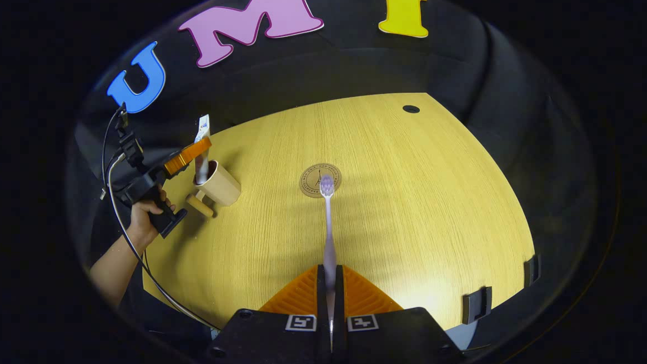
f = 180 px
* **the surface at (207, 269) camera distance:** 0.289 m.
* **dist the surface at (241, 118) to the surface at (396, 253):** 0.686 m.
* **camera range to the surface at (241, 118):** 0.594 m.
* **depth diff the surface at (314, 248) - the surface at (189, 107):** -0.158 m.
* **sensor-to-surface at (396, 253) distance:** 0.251 m.
